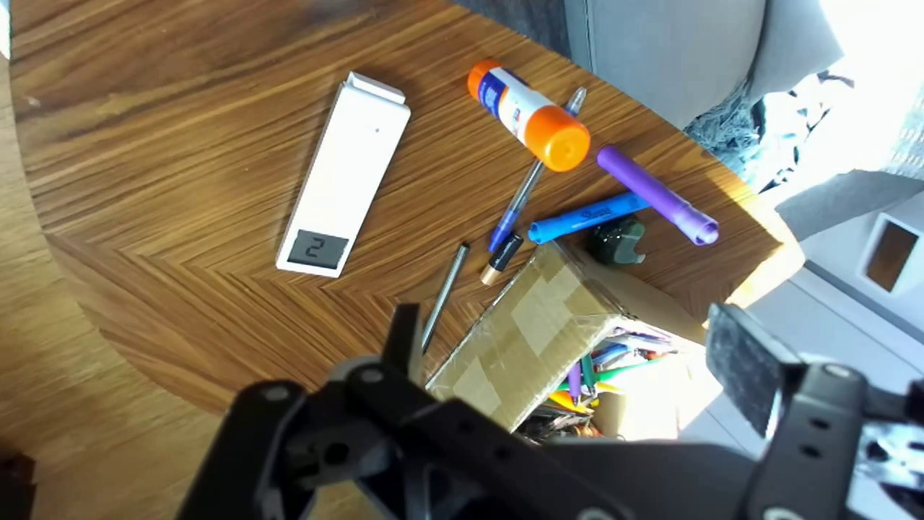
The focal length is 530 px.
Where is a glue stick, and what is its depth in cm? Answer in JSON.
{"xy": [546, 128], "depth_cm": 27.2}
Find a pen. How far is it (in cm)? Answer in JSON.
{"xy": [502, 224], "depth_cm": 41.9}
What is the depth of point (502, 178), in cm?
39.9
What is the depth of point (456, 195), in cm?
39.1
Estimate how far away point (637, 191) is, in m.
0.39
